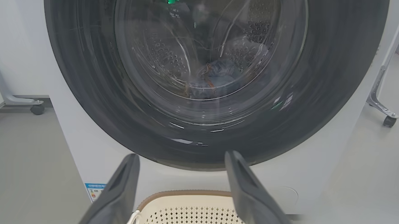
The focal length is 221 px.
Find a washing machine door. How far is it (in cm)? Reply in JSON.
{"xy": [78, 73], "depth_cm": 36.4}
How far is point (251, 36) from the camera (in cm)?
38.1
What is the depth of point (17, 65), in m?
0.940
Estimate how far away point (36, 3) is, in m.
0.324
